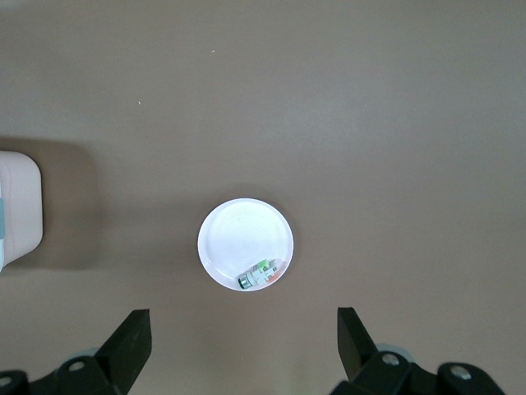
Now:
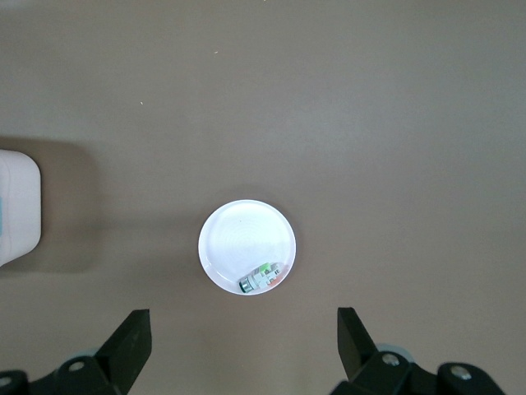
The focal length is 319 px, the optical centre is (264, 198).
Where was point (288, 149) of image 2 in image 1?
[285, 148]
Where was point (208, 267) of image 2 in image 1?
[207, 265]
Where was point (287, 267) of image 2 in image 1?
[285, 263]
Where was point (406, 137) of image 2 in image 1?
[402, 136]
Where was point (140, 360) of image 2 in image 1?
on the gripper
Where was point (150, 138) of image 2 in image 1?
[149, 138]
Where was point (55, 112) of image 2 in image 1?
[53, 112]
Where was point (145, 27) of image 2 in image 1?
[142, 26]
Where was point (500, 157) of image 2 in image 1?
[496, 155]
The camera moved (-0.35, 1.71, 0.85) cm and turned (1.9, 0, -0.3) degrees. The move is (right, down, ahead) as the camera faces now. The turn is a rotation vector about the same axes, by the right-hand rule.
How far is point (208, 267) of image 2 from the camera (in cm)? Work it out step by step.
Match in image 1: (207, 265)
Lens distortion: small
With the camera's turn undone = (207, 265) rotated by (-1.9, 0, 0.3) degrees = (206, 276)
Shift in y = 276 − 267 = 9 px, too small to triangulate
Depth ≈ 61.1 cm
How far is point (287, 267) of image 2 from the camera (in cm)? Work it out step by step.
Match in image 1: (285, 263)
Lens distortion: small
With the camera's turn undone = (285, 263) rotated by (-1.9, 0, 0.3) degrees = (285, 274)
Shift in y = 274 − 267 = 7 px, too small to triangulate
Depth ≈ 61.0 cm
